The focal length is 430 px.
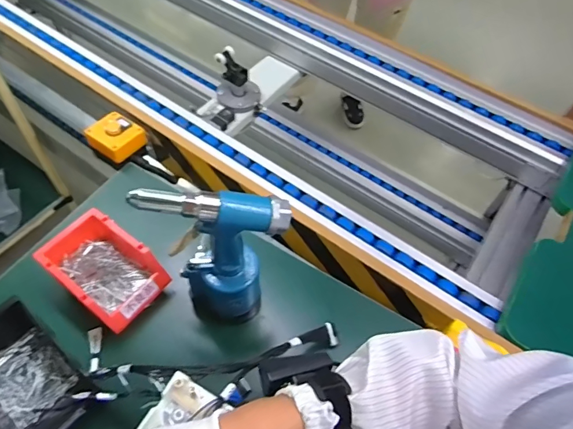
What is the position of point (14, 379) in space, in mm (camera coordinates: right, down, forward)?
(-367, 223, 574)

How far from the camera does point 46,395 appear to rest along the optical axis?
0.570m

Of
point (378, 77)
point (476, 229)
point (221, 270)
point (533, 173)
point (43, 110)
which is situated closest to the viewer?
point (221, 270)

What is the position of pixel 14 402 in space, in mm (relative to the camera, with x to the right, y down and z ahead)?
(-356, 246, 557)

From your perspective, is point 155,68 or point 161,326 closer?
point 161,326

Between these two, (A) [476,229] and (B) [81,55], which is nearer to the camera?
(B) [81,55]

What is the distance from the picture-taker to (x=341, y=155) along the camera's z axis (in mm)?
1415

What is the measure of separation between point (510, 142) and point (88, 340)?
2.933 feet

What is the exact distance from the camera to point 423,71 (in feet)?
3.322

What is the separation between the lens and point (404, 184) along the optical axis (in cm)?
134.6

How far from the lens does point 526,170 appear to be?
93.3cm

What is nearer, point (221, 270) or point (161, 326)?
point (221, 270)

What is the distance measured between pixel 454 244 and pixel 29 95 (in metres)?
1.449

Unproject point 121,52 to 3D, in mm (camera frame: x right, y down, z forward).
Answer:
(-674, -659, 1736)

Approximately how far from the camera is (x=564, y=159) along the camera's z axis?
894mm

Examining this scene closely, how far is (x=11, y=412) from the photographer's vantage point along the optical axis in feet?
1.803

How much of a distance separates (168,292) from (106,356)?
12.7 cm

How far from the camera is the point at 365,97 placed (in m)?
1.100

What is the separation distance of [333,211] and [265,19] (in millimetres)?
687

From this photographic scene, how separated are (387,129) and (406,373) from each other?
1.912 m

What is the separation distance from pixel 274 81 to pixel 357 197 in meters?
0.452

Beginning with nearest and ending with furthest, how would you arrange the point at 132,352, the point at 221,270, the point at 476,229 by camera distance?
the point at 221,270, the point at 132,352, the point at 476,229

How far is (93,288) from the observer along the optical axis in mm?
615
